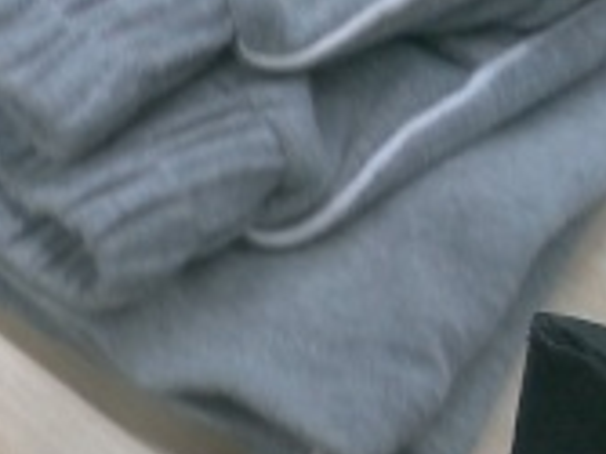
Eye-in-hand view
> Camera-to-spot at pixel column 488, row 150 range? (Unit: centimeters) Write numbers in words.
Sixteen centimetres.
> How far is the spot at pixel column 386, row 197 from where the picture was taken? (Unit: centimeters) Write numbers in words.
Sixteen centimetres.
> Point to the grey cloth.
column 266, row 139
